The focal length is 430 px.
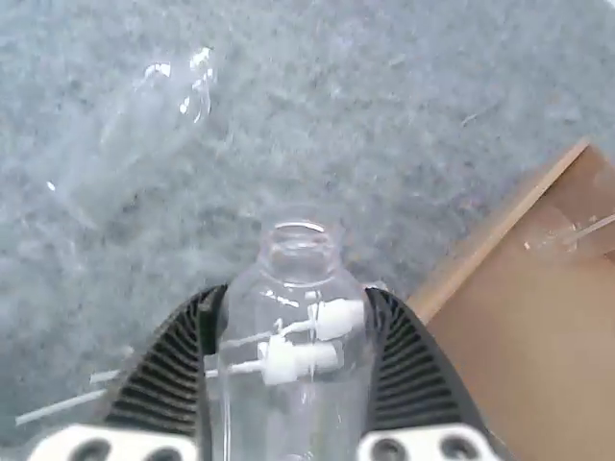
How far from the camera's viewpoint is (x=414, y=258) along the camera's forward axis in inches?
9.84

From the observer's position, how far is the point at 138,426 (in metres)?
0.079

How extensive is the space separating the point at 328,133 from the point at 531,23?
193 mm

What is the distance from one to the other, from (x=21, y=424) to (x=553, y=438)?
262 mm

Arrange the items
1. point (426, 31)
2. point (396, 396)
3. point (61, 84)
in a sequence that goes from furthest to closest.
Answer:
point (426, 31), point (61, 84), point (396, 396)

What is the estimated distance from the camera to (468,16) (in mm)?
319

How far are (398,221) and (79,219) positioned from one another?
0.571ft

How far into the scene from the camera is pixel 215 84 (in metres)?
0.264

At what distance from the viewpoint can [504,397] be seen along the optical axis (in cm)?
23.3

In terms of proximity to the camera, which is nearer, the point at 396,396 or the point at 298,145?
the point at 396,396

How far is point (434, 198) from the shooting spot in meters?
0.265

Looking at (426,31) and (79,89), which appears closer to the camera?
(79,89)

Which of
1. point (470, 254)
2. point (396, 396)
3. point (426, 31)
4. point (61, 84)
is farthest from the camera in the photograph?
point (426, 31)

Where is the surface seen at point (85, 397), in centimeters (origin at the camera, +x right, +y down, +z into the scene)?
(-10.7, 7.7, 20.1)

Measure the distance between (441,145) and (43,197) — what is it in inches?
9.10

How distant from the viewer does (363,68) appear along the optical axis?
288 mm

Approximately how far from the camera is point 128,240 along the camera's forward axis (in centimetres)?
22.7

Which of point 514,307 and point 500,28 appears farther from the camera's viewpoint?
point 500,28

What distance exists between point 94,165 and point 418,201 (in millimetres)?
185

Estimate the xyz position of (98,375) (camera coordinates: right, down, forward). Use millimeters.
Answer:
(-103, 68, 205)

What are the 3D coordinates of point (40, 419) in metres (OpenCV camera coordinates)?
(-0.125, 0.085, 0.195)

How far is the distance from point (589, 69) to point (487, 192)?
0.145m

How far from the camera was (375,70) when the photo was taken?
0.289 m
